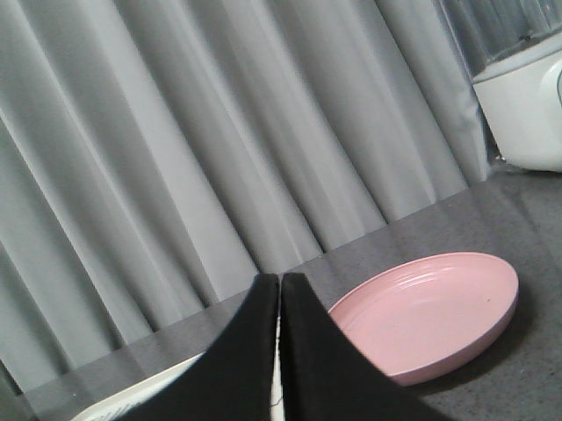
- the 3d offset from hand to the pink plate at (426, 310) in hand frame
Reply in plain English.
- 146 millimeters right, 189 millimeters down and 259 millimeters forward to reach the pink plate at (426, 310).
